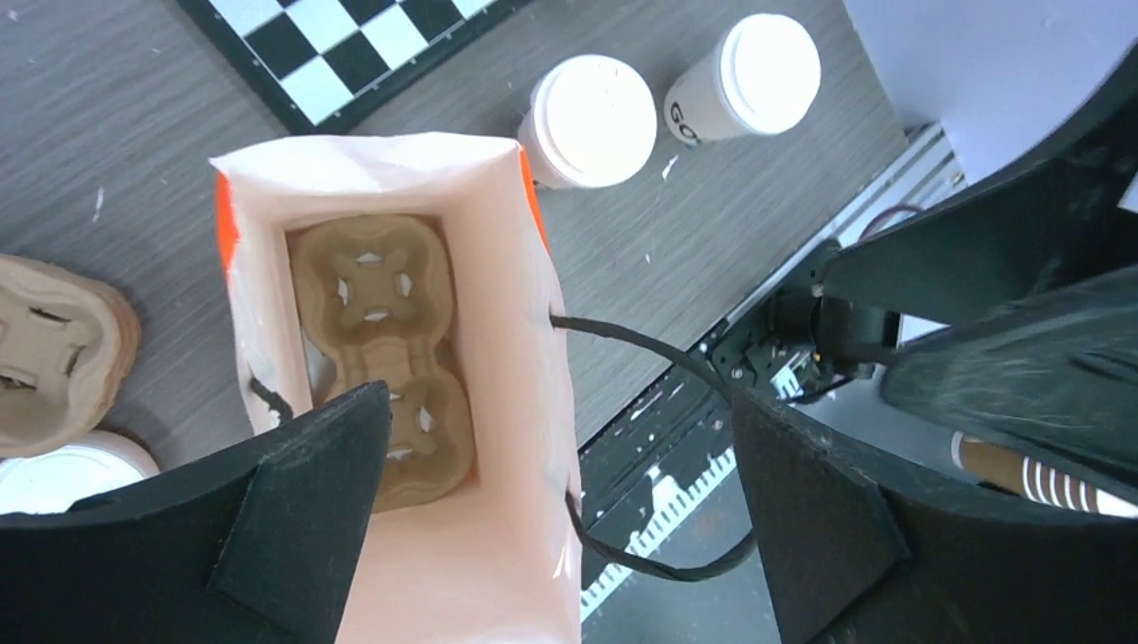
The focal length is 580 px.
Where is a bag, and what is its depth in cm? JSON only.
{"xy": [467, 569], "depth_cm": 32.1}
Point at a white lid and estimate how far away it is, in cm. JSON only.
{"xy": [768, 63], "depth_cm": 43.8}
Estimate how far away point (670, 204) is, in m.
0.551
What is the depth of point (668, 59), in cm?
54.0
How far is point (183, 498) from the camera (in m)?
0.074
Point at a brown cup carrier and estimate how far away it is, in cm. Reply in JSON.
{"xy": [69, 322], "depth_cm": 35.7}
